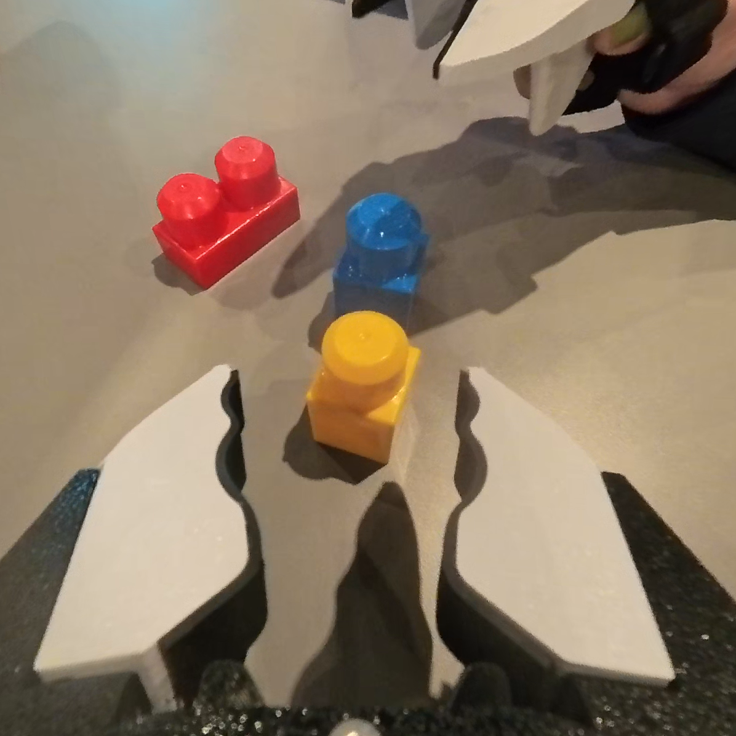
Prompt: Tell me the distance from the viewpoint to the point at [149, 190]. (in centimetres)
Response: Roughly 26.8 cm from the viewpoint.

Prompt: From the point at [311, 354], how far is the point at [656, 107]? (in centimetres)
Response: ~20.6 cm

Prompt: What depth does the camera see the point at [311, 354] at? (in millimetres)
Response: 218 mm or so.

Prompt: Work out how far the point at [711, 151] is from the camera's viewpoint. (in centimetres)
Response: Close to 27.4 cm.

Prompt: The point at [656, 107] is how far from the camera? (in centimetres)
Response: Close to 25.6 cm.

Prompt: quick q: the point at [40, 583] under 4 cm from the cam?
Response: no

